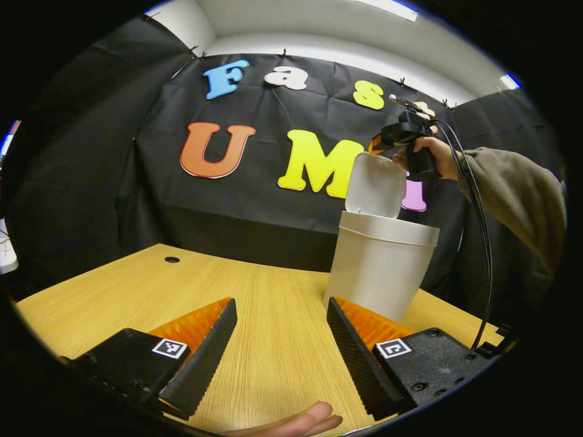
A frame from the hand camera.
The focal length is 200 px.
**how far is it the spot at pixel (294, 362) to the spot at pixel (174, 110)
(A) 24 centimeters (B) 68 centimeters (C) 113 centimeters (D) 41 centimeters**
(C) 113 centimeters

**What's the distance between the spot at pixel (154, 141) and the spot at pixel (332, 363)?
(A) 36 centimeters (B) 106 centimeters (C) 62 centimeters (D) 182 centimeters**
(B) 106 centimeters

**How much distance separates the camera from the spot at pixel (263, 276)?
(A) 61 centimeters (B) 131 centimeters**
(A) 61 centimeters

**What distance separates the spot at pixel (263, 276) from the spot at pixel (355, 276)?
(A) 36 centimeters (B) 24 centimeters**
(A) 36 centimeters

